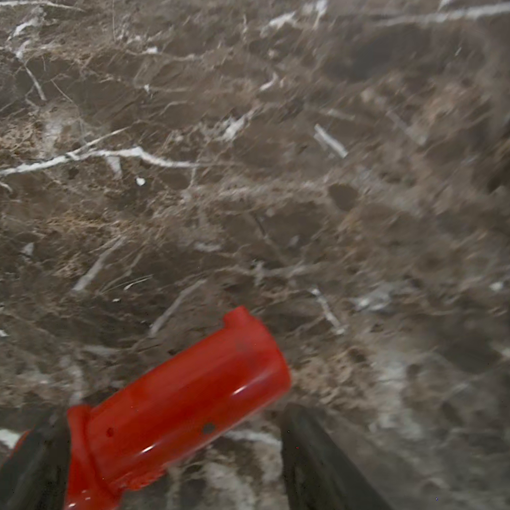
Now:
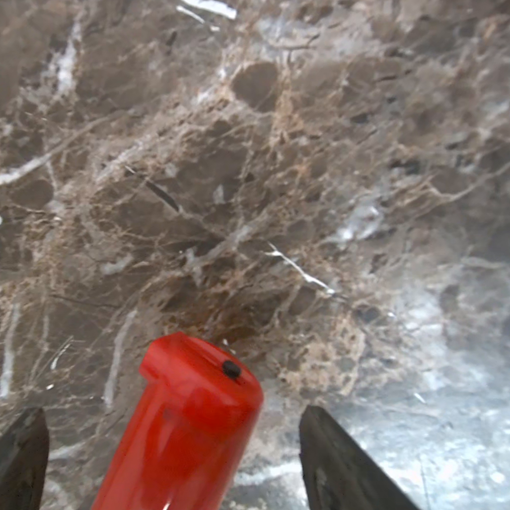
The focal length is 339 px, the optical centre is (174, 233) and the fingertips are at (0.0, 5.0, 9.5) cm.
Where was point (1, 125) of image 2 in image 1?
[175, 134]
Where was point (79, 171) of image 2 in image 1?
[212, 183]
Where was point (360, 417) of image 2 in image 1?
[328, 423]
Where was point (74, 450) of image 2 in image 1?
[108, 352]
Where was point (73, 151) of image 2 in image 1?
[214, 171]
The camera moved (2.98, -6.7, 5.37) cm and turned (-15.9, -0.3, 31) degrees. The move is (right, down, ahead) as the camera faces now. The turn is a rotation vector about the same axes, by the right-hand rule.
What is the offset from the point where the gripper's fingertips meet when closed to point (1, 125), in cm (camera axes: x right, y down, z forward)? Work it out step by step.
Same point in image 1: (175, 134)
Lens distortion: small
Without the rotation = (175, 134) rotated by (15.9, 0.3, -31) degrees = (92, 41)
Shift in x = 92 - 1 = 91 px
Pixels from centre = 92 - 174 = -82 px
Depth = (focal length * move right - pixels from centre * move ahead) / shift = (339 * 2.98 - (-82) * 5.37) / 91 = (1010.22 - (-440.34)) / 91 = 1450.56 / 91 = 15.9 cm
Right of the camera: about -8.1 cm
Down from the camera: about -4.8 cm
From the fingertips = (right, down, depth) - fingertips = (-8.1, -4.8, 15.9) - (0.0, 5.0, 9.5) = (-8.1, -9.8, 6.4) cm
Between the fingers? no
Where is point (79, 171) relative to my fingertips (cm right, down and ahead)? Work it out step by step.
Same point in image 1: (212, 183)
Lens distortion: small
Without the rotation = (212, 183) rotated by (15.9, 0.3, -31) degrees = (157, 70)
Shift in y = 70 - 171 = -101 px
Pixels from centre = 70 - 233 = -163 px
Depth = (focal length * move down - pixels from centre * move ahead) / shift = (339 * (-6.7) - (-163) * 5.37) / (-101) = (-2271.3 - (-875.31)) / (-101) = -1395.99 / (-101) = 13.8 cm
Right of the camera = (x - centre x) * depth / focal length = (79 - 174) * 13.8 / 339 = -3.9 cm
Down from the camera = (y - centre y) * depth / focal length = (171 - 233) * 13.8 / 339 = -2.5 cm
From the fingertips = (right, down, depth) - fingertips = (-3.9, -2.5, 13.8) - (0.0, 5.0, 9.5) = (-3.9, -7.5, 4.3) cm
Between the fingers? no
